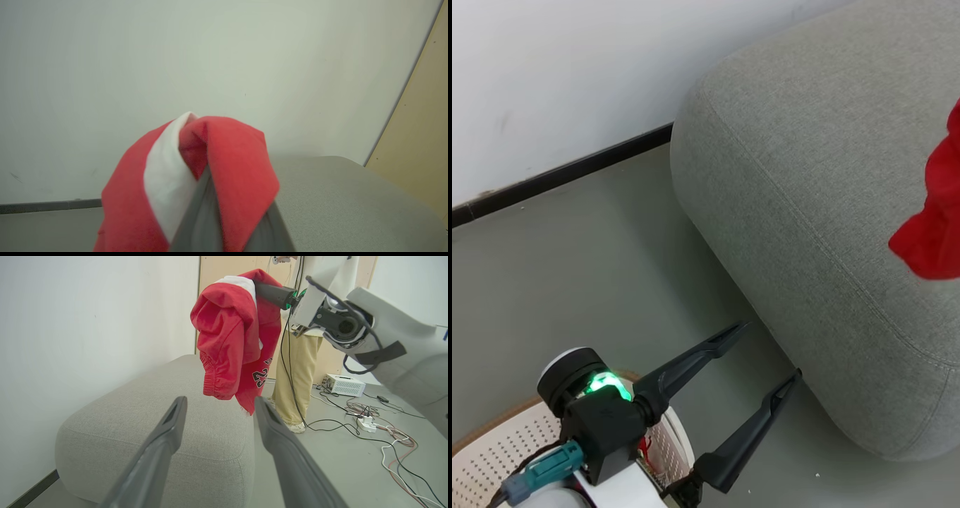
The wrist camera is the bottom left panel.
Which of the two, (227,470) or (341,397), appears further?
(341,397)

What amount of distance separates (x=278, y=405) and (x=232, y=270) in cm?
136.0

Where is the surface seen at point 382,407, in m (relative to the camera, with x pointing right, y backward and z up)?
(1.700, -1.758, -0.171)

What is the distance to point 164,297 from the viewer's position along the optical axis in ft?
3.733

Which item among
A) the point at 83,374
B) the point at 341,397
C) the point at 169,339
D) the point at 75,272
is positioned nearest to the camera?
the point at 75,272

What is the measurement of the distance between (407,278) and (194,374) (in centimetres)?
243.6

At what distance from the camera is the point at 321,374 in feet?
6.926

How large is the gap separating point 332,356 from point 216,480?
219.8 cm

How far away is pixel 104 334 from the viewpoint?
76.2 centimetres

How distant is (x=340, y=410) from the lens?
1.574 metres

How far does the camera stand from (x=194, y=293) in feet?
5.235

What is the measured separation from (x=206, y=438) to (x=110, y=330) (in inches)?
28.71

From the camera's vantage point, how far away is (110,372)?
2.723 ft

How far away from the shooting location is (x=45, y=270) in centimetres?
49.0

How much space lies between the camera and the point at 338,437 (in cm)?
114.5

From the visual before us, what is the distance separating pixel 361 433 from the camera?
1212 millimetres

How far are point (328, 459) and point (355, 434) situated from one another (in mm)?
443

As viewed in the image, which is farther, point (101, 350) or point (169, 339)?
point (169, 339)

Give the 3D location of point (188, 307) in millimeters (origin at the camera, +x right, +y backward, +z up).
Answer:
(-325, -1525, 765)

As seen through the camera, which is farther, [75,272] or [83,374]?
[83,374]

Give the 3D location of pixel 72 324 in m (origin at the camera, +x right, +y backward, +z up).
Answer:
(-0.575, -0.613, 0.254)

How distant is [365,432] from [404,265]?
177.8 cm

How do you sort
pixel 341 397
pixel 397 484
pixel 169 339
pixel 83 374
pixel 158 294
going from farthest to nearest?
pixel 341 397 → pixel 169 339 → pixel 158 294 → pixel 397 484 → pixel 83 374
